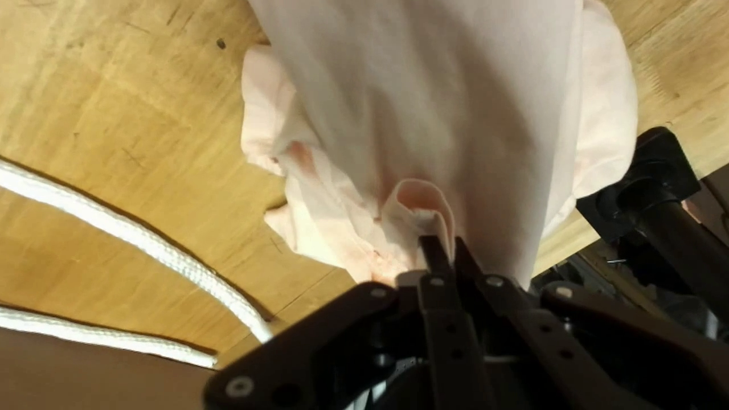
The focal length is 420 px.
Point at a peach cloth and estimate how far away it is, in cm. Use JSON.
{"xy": [441, 117], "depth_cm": 16.5}
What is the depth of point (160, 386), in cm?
37.0
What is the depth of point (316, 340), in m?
0.099
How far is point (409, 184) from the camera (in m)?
0.165
